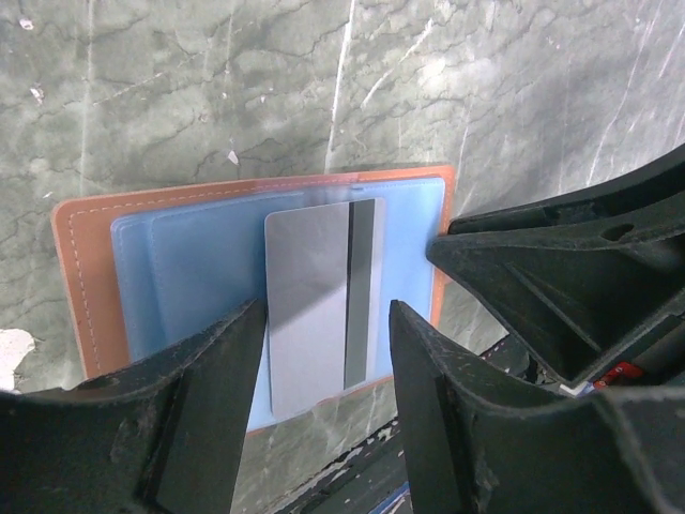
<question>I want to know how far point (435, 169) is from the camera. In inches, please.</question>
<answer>7.4 in</answer>
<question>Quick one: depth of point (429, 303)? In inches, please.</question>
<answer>8.4 in</answer>
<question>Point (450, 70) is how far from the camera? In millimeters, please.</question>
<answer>178 mm</answer>
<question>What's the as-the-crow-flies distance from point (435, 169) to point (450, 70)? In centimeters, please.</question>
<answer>4.2 cm</answer>
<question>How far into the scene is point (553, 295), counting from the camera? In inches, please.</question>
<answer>6.3 in</answer>
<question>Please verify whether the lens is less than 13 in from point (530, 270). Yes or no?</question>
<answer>Yes</answer>
